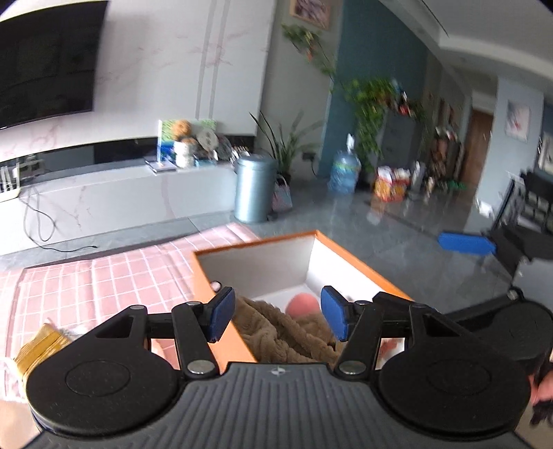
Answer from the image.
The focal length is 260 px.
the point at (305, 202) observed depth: 83 in
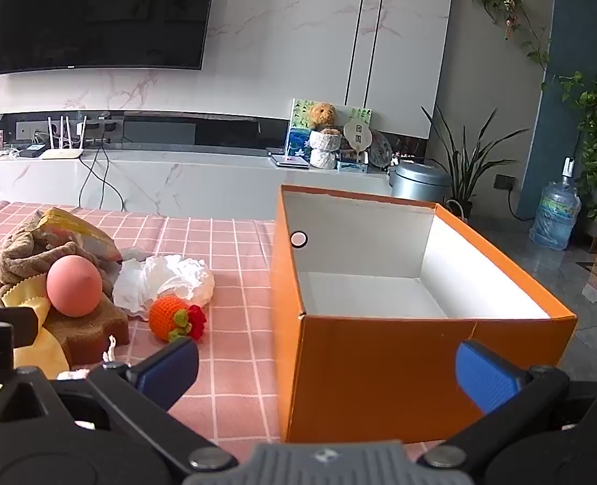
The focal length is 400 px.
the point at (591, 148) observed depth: 81 in
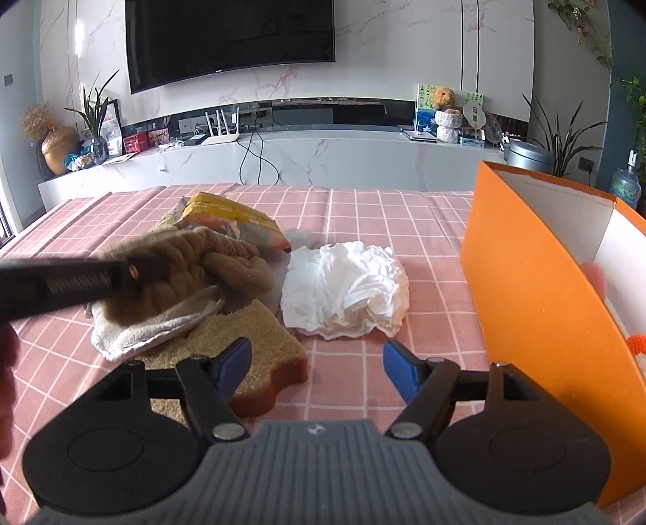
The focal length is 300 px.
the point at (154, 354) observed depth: 7 in
